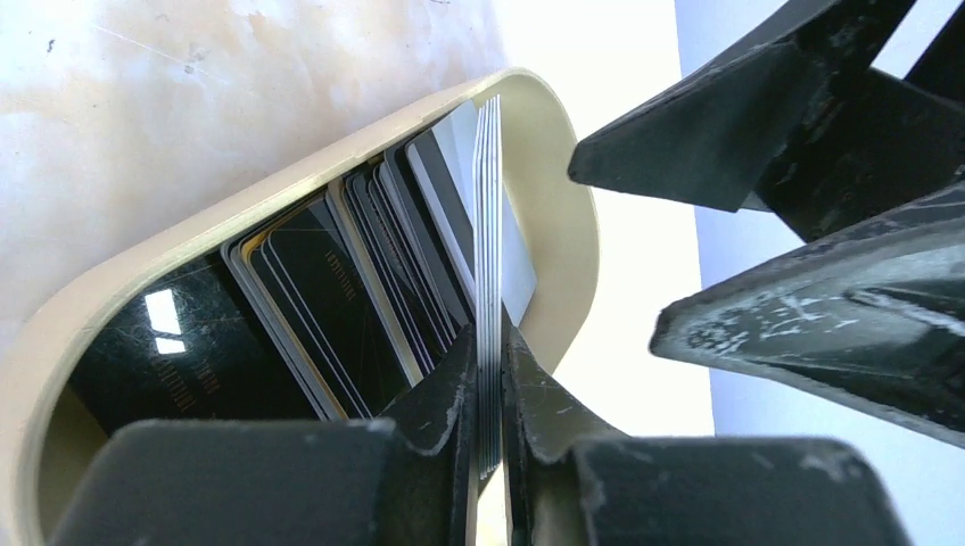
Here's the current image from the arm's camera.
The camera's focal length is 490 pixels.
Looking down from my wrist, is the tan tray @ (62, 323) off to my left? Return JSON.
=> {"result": true}
